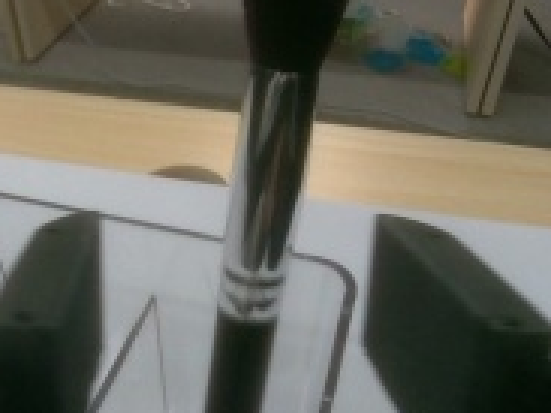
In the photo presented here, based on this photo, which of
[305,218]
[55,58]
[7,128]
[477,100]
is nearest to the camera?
[305,218]

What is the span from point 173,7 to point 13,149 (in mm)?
1823

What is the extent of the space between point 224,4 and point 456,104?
82.3 centimetres

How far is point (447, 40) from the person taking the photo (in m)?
1.93

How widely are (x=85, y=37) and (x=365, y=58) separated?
0.81 meters

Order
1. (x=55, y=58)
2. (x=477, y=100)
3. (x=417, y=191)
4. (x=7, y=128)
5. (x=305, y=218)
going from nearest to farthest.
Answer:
(x=305, y=218), (x=417, y=191), (x=7, y=128), (x=477, y=100), (x=55, y=58)

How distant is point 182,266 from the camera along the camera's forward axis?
14.0cm

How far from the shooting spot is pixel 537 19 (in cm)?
203.3

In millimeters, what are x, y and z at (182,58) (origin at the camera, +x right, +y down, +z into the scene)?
(-263, -411, 1812)

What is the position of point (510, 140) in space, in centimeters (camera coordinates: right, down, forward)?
(53.1, -15.2, 160.3)

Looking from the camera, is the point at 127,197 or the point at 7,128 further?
the point at 7,128

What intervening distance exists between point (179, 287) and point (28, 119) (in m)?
0.28

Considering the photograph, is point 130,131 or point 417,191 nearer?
point 417,191

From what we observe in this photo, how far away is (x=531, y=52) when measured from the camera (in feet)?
6.27

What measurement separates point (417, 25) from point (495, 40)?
0.45 m

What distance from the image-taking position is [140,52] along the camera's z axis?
1.83 meters

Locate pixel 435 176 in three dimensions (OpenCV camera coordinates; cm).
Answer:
(8.1, -1.5, 35.7)

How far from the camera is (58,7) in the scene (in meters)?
1.81

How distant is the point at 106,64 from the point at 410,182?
156.8cm

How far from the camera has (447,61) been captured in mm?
1845

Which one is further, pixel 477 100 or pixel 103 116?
pixel 477 100

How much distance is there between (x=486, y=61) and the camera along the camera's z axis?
1585 mm

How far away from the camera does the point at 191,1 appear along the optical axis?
6.950ft
